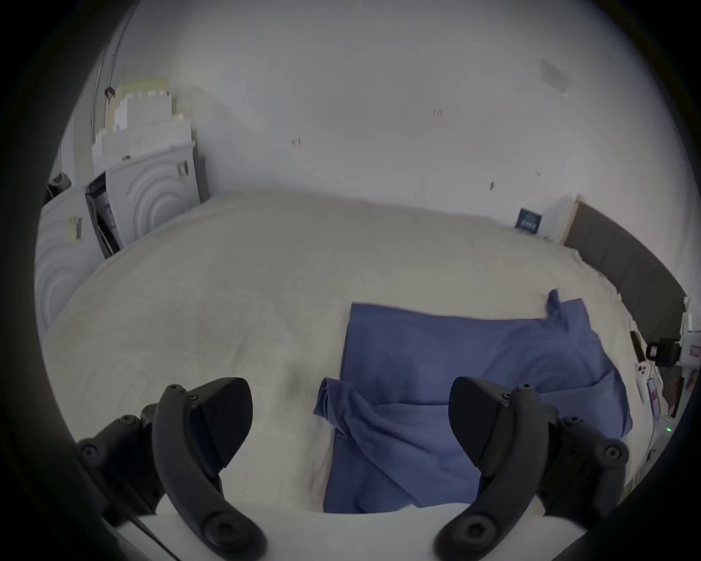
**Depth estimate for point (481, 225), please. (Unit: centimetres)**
76.6 cm

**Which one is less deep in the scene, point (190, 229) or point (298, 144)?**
Point (190, 229)

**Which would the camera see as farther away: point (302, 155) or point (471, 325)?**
Point (302, 155)

